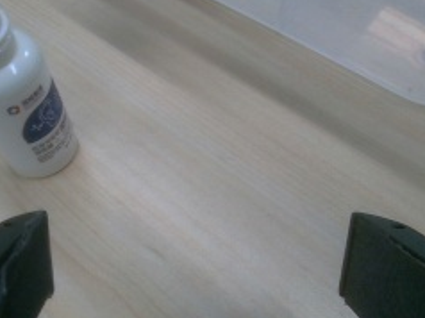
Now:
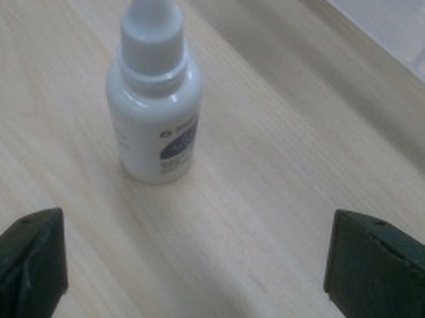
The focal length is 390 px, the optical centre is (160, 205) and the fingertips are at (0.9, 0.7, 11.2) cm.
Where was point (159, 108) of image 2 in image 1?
[2, 84]
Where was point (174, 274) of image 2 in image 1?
[84, 271]
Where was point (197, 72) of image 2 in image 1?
[30, 41]
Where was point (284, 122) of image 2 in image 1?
[165, 97]
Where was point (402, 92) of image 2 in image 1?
[272, 49]
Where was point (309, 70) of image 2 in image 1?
[184, 49]
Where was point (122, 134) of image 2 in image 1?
out of view
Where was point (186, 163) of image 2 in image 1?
[65, 148]
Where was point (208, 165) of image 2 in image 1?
[93, 150]
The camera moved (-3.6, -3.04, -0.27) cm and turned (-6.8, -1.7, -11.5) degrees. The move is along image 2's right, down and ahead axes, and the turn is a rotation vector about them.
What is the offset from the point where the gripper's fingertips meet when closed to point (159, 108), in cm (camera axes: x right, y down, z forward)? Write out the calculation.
In image 1: (2, 84)
Lens distortion: small
With the camera's turn undone = (2, 84) rotated by (6.8, 1.7, 11.5) degrees = (41, 3)
Disparity in x = 41 − 159 = -118 px
Pixels from centre = 41 − 160 = -119 px
Depth = (focal length × move right − pixels from centre × move ahead) ÷ disparity = (390 × (-3.6) − (-119) × (-0.27)) ÷ (-118) = (-1404 − 32.13) ÷ (-118) = -1436.13 ÷ (-118) = 12.2 cm
Right of the camera = (x − centre x) × depth ÷ focal length = (159 − 160) × 12.2 ÷ 390 = 0.0 cm
Down from the camera = (y − centre y) × depth ÷ focal length = (108 − 205) × 12.2 ÷ 390 = -3.0 cm
Offset = (right, down, depth) − fingertips = (0.0, -3.0, 12.2) − (0.9, 0.7, 11.2) = (-0.9, -3.7, 1.0) cm
Between the fingers? no
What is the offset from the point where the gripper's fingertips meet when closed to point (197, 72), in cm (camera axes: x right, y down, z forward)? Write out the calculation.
In image 1: (30, 41)
Lens distortion: small
With the camera's turn undone = (30, 41) rotated by (6.8, 1.7, 11.5) degrees = (77, -38)
Disparity in x = 77 − 197 = -120 px
Pixels from centre = 77 − 160 = -83 px
Depth = (focal length × move right − pixels from centre × move ahead) ÷ disparity = (390 × (-3.6) − (-83) × (-0.27)) ÷ (-120) = (-1404 − 22.41) ÷ (-120) = -1426.41 ÷ (-120) = 11.9 cm
Right of the camera = (x − centre x) × depth ÷ focal length = (197 − 160) × 11.9 ÷ 390 = 1.1 cm
Down from the camera = (y − centre y) × depth ÷ focal length = (72 − 205) × 11.9 ÷ 390 = -4.1 cm
Offset = (right, down, depth) − fingertips = (1.1, -4.1, 11.9) − (0.9, 0.7, 11.2) = (0.2, -4.8, 0.7) cm
Between the fingers? no
